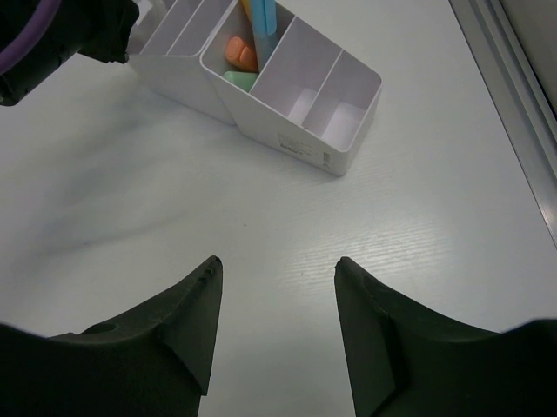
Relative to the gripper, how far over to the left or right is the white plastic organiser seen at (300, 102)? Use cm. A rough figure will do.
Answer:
I'd say 3 centimetres to the right.
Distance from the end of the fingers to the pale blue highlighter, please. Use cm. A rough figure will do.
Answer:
Approximately 24 centimetres.
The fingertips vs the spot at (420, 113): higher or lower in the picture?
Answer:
The fingertips are lower in the picture.
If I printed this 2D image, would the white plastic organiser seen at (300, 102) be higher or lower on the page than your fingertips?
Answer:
In the 2D image, the white plastic organiser seen at (300, 102) appears higher than the fingertips.
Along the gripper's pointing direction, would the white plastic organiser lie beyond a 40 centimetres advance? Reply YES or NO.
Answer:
NO
